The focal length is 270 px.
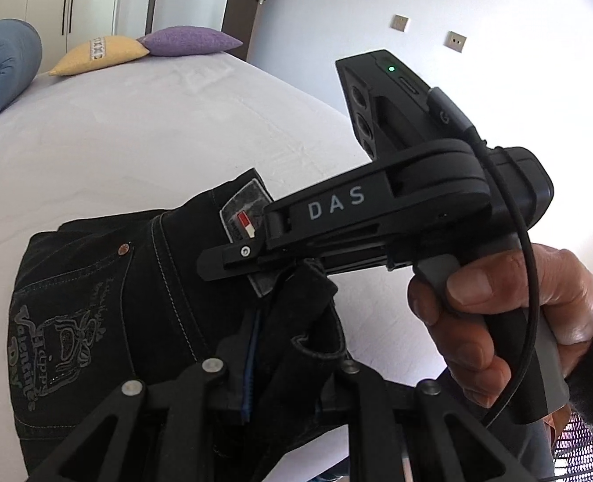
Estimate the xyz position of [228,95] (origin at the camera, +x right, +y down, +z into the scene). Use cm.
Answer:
(-15.9, -35.4, 56.7)

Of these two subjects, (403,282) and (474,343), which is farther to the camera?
(403,282)

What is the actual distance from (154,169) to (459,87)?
1321 millimetres

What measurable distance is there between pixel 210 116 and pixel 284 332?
0.501 m

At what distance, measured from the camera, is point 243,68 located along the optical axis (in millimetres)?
794

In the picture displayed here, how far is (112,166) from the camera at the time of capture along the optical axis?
0.319 m

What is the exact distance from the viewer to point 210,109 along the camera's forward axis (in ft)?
1.621

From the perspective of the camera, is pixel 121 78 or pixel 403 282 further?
pixel 121 78

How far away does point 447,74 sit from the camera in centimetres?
96.4

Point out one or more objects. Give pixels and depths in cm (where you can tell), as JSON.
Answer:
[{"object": "purple pillow", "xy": [188, 40], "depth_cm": 80.7}, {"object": "white bed", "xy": [113, 125], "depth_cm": 39.2}, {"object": "yellow pillow", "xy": [105, 53], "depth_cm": 62.2}, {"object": "black jeans", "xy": [105, 314]}]

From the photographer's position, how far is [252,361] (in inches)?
3.24

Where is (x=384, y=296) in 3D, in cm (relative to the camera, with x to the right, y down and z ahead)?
(9.6, 5.9, 27.6)

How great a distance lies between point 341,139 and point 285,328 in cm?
48.5

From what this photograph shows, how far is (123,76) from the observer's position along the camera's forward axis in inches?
23.37

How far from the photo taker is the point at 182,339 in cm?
14.1

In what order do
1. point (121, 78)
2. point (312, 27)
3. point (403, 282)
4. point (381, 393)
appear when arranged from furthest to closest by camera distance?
point (312, 27) > point (121, 78) > point (403, 282) > point (381, 393)

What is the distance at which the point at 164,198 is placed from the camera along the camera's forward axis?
0.983ft
